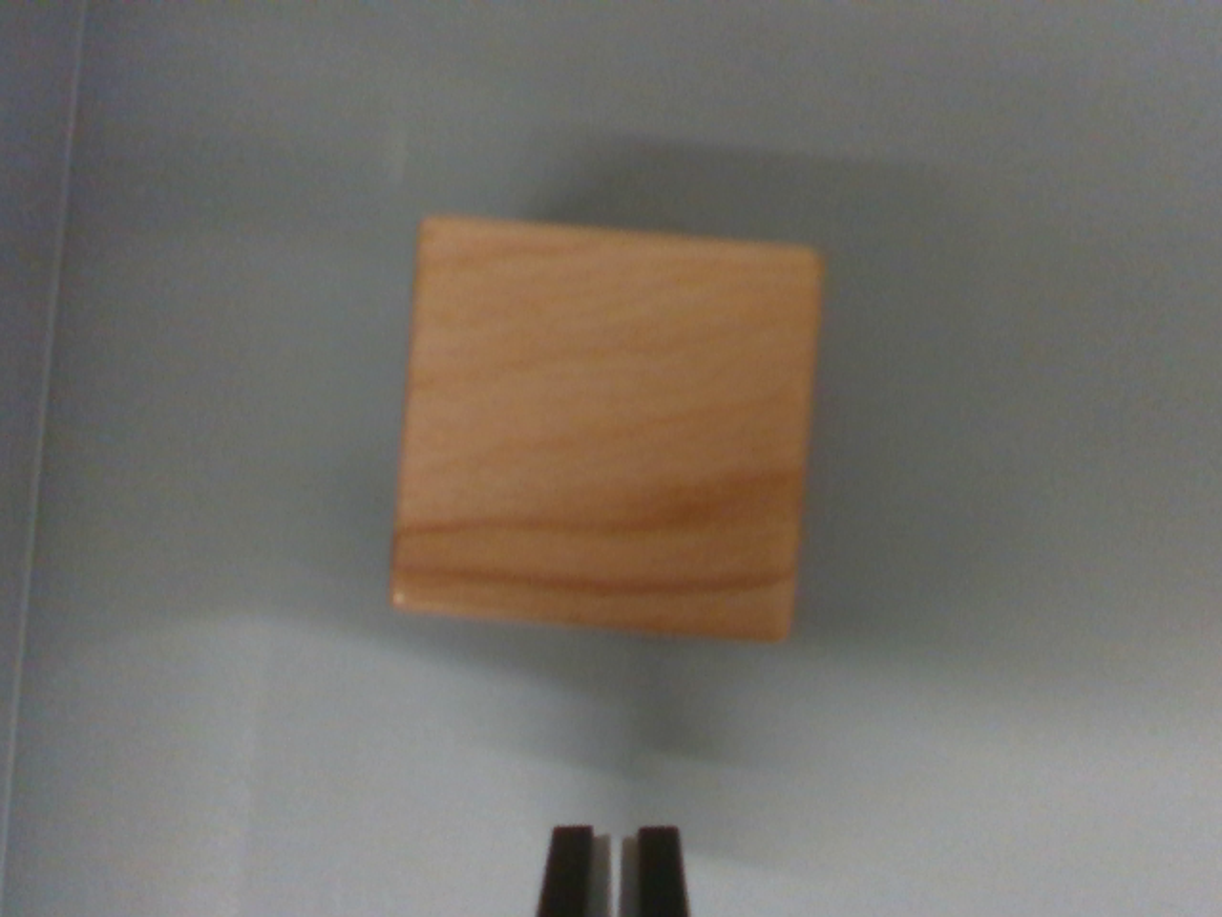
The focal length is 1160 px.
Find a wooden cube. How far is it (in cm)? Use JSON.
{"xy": [608, 415], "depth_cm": 12.5}
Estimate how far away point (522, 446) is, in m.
0.126
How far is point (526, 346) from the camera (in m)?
0.125
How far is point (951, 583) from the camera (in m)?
0.169
